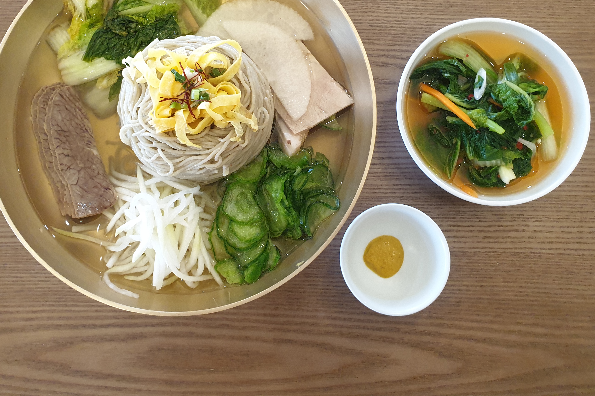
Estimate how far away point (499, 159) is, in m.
0.333
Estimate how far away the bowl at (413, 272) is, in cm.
35.6
